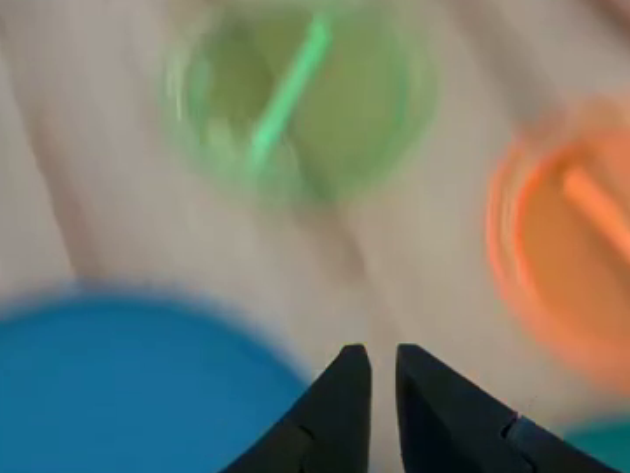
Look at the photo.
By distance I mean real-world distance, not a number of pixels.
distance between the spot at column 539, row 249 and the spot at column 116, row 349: 0.218 meters
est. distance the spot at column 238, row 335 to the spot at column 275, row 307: 0.023 meters
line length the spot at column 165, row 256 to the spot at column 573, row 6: 0.281 meters
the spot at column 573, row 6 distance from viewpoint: 0.344 meters
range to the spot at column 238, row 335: 0.277 meters
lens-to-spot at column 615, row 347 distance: 0.268 meters
